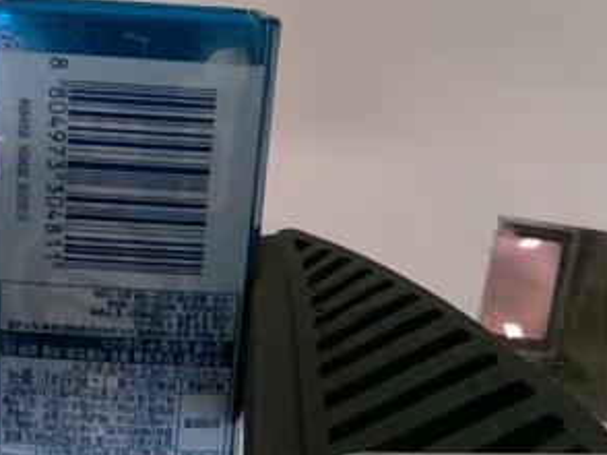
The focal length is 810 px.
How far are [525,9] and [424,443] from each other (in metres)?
0.194

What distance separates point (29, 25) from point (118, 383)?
0.052 m

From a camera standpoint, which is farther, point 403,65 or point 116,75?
point 403,65

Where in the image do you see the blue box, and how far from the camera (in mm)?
(124,381), 115 mm

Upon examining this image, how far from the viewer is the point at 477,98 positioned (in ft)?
0.823

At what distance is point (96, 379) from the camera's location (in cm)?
11.5

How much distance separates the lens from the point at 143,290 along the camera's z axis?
11.2 cm

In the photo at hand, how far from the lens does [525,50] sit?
0.829 ft

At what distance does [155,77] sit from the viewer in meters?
0.104

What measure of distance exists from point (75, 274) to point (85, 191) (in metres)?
0.012

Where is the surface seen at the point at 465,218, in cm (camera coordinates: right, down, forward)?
(4.8, -0.3, 25.5)

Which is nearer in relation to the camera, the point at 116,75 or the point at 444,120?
the point at 116,75

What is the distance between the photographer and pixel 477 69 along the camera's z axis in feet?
0.819

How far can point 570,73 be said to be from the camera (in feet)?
0.845

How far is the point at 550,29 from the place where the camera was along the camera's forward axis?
254 millimetres

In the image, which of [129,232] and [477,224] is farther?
[477,224]

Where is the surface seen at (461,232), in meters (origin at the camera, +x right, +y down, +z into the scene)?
(0.047, 0.001, 0.256)
